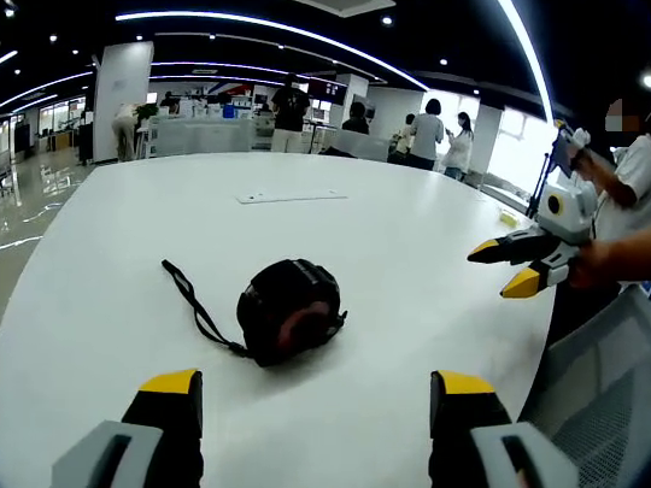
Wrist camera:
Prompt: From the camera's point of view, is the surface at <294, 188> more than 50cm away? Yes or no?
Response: Yes

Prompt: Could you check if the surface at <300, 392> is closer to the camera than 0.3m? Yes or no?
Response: Yes

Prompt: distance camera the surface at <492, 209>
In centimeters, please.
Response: Roughly 113.7cm

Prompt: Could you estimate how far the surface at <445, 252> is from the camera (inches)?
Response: Roughly 19.2in

